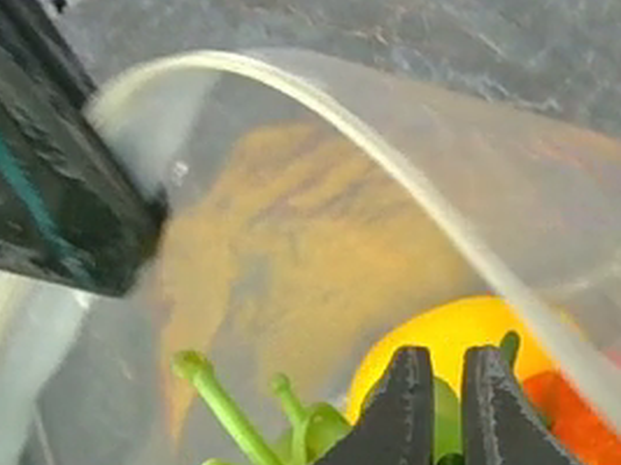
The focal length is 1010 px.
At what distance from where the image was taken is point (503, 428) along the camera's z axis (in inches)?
4.14

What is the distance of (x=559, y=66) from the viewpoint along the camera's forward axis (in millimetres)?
424

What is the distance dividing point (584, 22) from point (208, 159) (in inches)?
12.42

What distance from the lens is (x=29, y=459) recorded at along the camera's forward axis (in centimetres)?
16.1

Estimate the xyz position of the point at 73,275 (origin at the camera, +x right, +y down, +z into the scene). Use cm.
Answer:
(-3.1, 0.6, 14.1)

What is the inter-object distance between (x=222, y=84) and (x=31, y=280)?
0.039 m

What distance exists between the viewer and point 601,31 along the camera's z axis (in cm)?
42.3

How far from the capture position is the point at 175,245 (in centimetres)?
16.2

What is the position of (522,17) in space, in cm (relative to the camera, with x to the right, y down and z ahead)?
(9.6, -9.7, 44.6)

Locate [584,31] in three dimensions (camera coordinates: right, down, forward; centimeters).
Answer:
(12.0, -8.8, 42.6)

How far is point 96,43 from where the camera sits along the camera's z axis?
578mm

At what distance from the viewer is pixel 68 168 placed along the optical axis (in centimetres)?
13.5

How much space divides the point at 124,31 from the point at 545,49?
24.9cm

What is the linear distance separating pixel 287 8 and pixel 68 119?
0.401 m

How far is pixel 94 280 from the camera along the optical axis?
0.465 ft

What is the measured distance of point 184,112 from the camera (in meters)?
0.145
